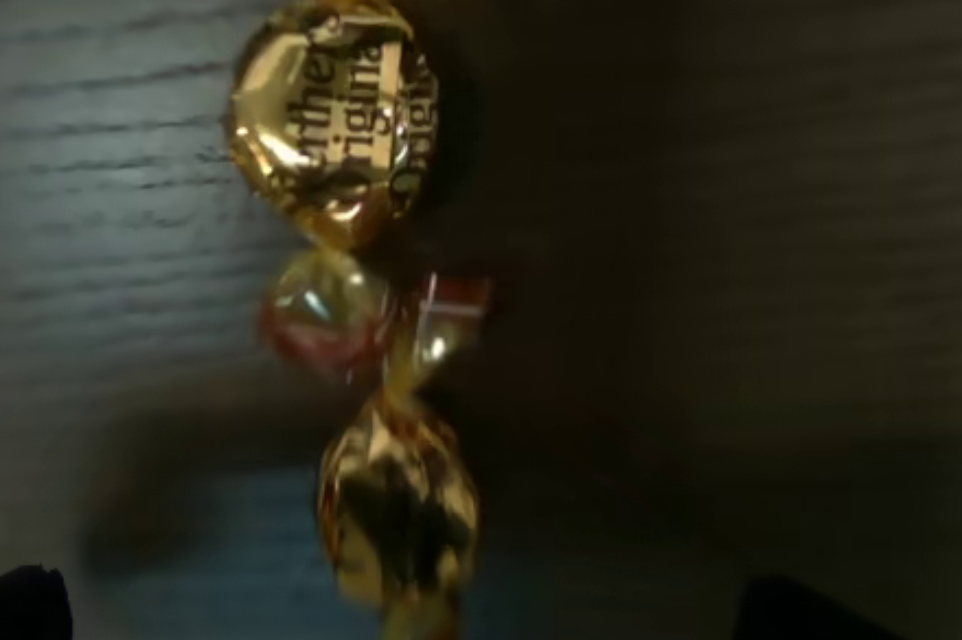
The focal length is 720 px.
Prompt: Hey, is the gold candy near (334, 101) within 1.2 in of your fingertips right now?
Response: No.

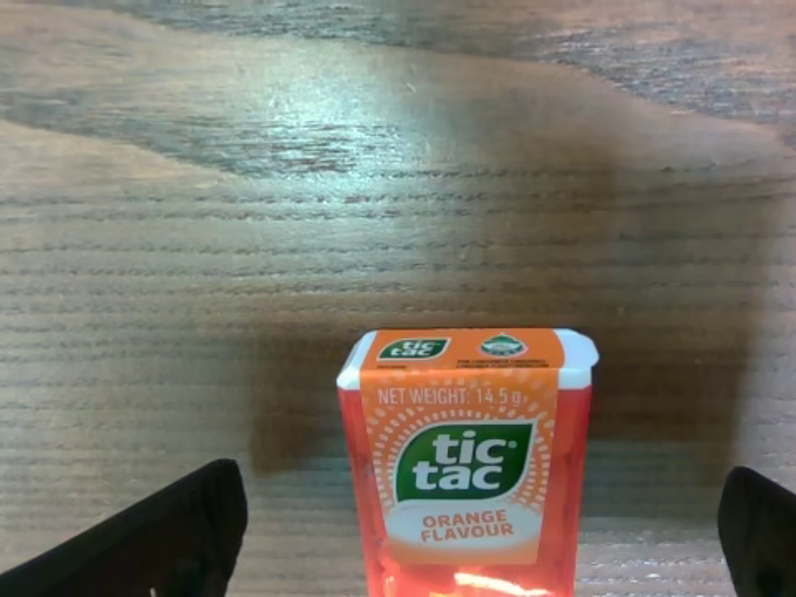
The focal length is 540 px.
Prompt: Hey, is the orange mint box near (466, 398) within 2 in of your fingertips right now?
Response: Yes.

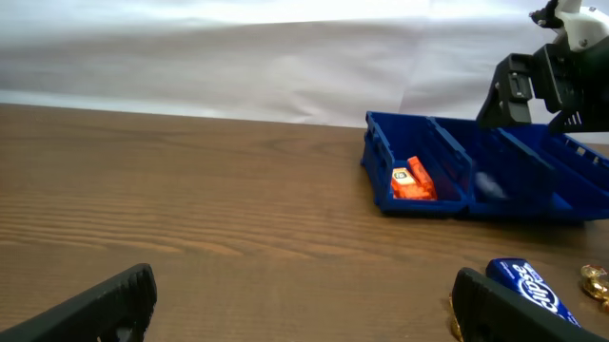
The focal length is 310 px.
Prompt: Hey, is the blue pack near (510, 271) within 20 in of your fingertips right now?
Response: Yes.

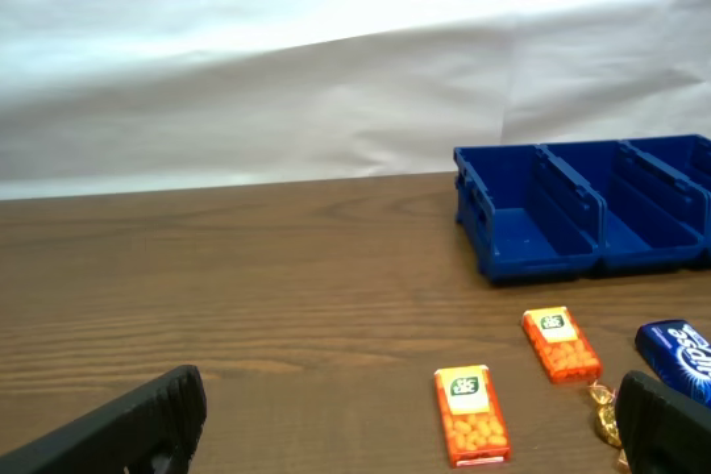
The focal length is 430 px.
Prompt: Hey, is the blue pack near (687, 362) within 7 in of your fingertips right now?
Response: No.

